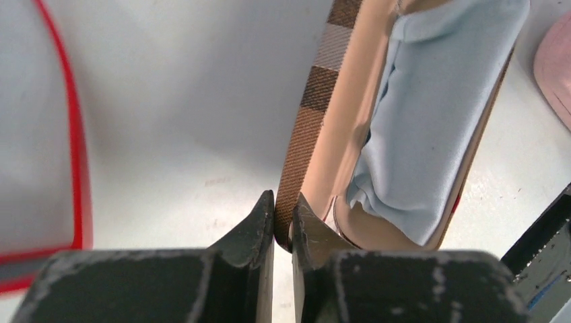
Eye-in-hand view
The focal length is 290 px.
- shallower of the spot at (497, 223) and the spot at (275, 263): the spot at (275, 263)
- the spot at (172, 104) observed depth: 15.1 cm
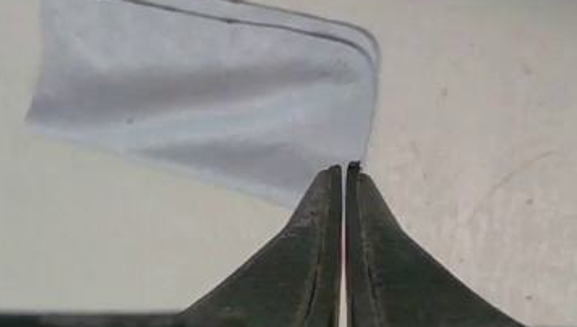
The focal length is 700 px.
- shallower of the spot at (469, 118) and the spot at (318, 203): the spot at (318, 203)
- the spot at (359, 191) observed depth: 13.0 cm
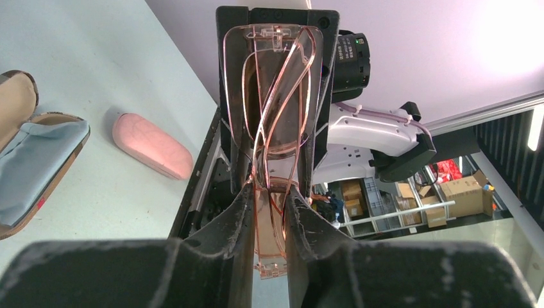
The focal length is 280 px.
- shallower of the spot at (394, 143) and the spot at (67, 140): the spot at (67, 140)
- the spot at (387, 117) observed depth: 40.2 cm
